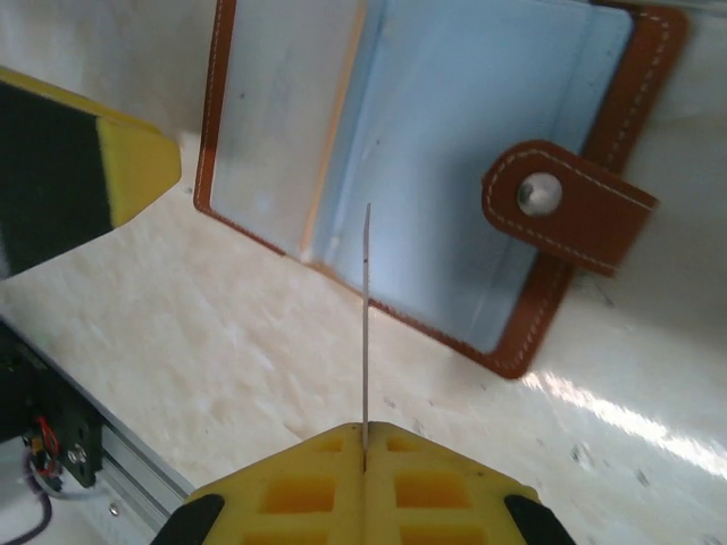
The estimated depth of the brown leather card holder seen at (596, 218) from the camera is 0.102 m.
